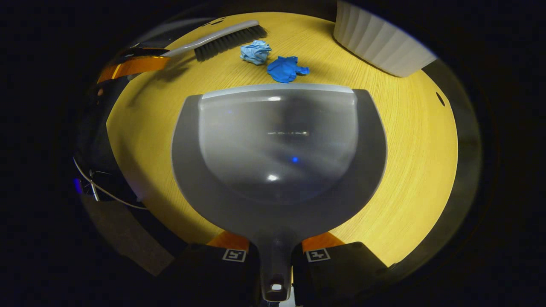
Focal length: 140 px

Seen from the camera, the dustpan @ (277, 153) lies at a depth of 16 centimetres.
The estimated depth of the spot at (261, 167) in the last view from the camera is 16 centimetres.
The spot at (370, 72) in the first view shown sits 16 centimetres from the camera.
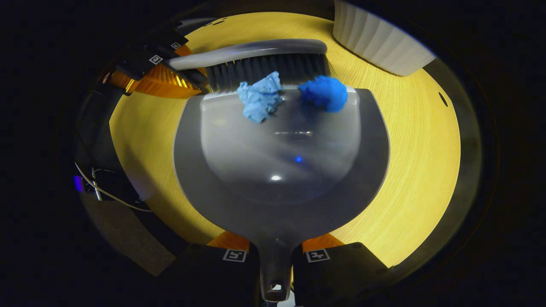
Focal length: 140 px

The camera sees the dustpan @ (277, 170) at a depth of 16 centimetres.
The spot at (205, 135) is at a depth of 16 centimetres.
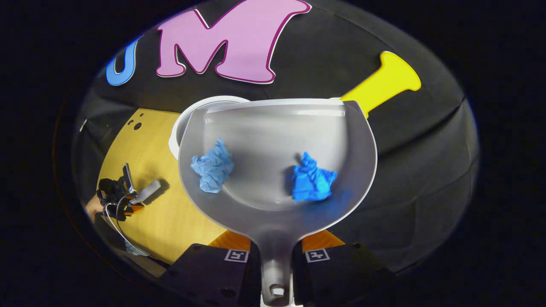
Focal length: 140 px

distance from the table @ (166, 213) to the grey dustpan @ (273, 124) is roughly 49 centimetres
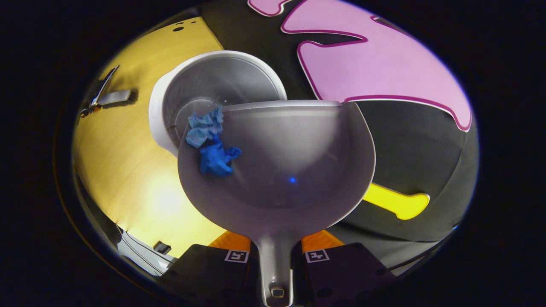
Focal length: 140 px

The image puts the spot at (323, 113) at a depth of 17 centimetres.
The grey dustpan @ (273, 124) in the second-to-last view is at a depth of 17 centimetres.
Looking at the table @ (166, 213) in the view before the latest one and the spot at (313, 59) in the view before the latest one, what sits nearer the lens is the spot at (313, 59) in the view before the latest one.
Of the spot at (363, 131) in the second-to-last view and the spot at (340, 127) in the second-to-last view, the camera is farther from the spot at (340, 127) in the second-to-last view.
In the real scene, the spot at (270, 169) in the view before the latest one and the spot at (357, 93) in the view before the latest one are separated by 30 centimetres, point to point.
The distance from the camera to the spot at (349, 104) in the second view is 15 centimetres.
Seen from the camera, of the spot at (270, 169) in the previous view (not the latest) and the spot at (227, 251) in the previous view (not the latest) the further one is the spot at (270, 169) in the previous view (not the latest).
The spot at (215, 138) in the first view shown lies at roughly 16 centimetres from the camera.
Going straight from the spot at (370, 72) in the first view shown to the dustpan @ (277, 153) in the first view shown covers 25 centimetres.
